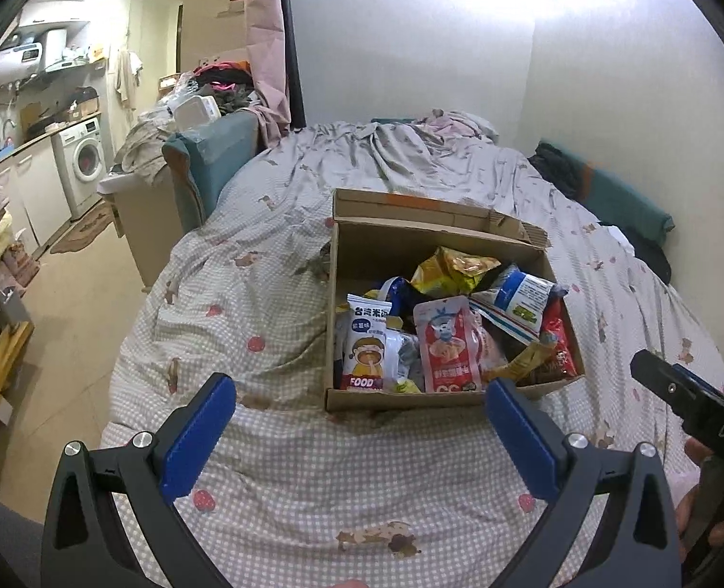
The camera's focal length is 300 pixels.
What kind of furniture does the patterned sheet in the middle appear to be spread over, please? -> A bed
What is the depth value of the spot at column 327, row 108? Give it in inches. Roughly is fine. Number only. -> 54
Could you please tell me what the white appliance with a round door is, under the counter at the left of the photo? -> It is a front-loading washing machine.
Find the depth of the open cardboard box at column 396, row 401. Give it in inches. Roughly is fine. Number only. -> 9
At what distance from the camera does the red bag at column 561, row 345 appear? Give it in inches. Roughly is fine. Number only. -> 11
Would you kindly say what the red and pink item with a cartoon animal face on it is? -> A snack pouch
